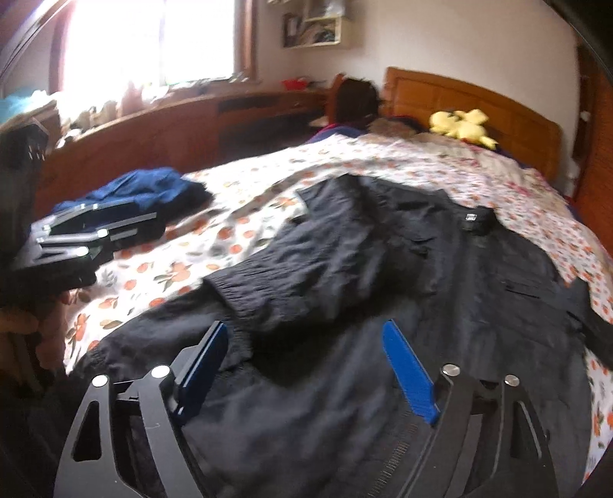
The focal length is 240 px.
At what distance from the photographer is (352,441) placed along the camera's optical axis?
0.428 feet

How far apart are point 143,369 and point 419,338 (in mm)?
259

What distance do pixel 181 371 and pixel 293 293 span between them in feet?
0.50

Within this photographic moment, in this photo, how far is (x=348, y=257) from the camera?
0.846 feet

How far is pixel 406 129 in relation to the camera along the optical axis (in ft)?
4.22

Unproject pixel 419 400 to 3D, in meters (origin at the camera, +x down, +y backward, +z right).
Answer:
(0.051, -0.067, 0.041)

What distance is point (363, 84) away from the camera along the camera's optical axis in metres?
1.13

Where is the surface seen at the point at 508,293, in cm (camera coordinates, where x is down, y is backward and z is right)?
(5.0, -25.7, 30.6)

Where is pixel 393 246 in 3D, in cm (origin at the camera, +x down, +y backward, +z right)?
(-2.0, -33.2, 12.9)

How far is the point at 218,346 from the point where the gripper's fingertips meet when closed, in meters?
0.05

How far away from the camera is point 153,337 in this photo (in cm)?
17.6

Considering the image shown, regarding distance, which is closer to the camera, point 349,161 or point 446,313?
point 446,313

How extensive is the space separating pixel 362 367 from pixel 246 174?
555 mm

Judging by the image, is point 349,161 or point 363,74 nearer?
point 349,161

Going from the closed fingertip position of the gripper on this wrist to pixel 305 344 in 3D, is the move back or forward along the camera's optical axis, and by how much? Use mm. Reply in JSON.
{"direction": "forward", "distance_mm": 79}

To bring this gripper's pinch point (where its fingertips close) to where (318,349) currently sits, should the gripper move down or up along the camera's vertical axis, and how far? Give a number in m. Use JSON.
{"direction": "down", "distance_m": 0.045}

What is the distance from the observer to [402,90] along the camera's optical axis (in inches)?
53.78

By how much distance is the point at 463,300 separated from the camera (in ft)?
0.82

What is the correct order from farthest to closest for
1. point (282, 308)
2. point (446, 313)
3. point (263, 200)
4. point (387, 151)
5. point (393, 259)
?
point (387, 151) > point (263, 200) > point (393, 259) > point (446, 313) > point (282, 308)

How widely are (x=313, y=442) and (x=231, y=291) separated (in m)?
0.15

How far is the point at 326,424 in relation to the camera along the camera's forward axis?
5.59 inches

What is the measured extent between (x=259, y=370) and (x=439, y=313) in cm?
20.1

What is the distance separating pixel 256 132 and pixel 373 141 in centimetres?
72.1

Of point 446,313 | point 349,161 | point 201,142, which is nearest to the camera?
point 446,313

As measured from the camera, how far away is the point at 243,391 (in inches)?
6.47

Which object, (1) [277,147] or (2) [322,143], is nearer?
(2) [322,143]

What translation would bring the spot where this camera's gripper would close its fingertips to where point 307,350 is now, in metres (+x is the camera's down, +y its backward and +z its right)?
(0.046, -0.074, -0.001)
